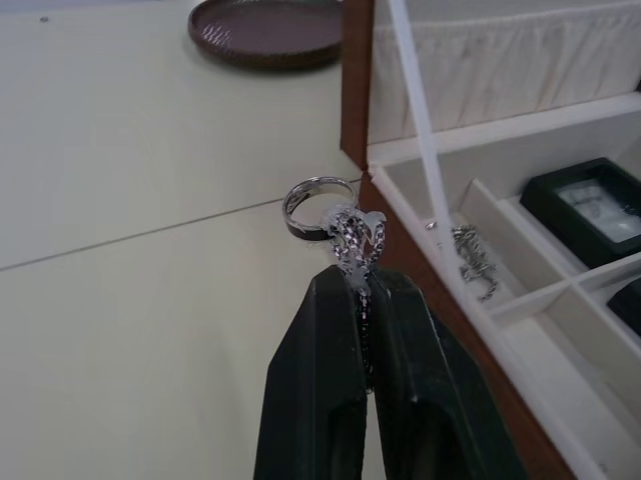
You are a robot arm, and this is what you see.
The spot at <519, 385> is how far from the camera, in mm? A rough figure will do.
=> Around 136 millimetres.
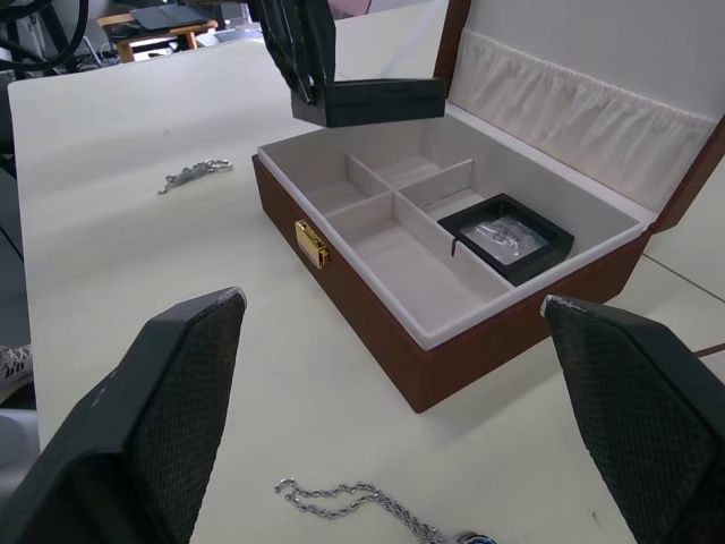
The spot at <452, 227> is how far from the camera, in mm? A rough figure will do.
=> Around 309 millimetres.
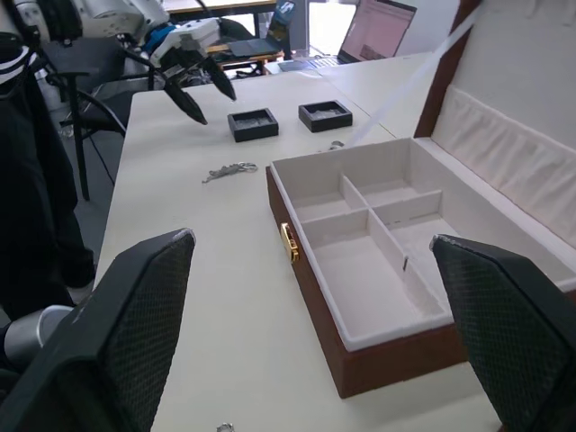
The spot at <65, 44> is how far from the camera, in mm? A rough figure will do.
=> Around 450 millimetres.
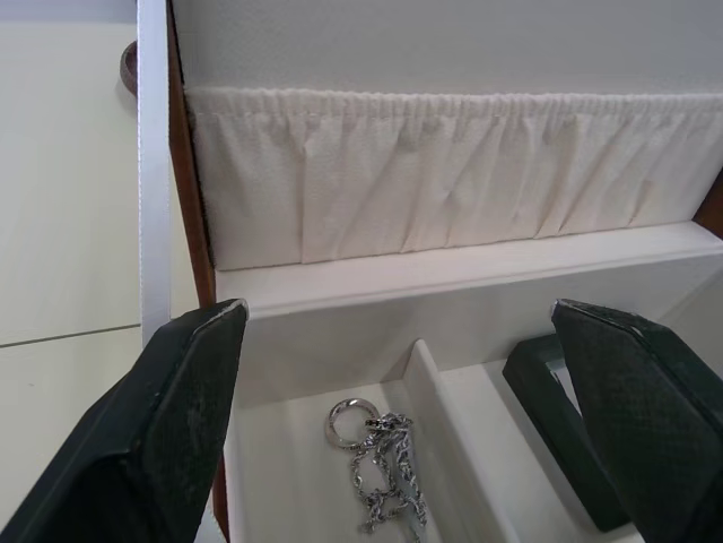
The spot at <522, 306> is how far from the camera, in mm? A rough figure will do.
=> Around 177 millimetres.
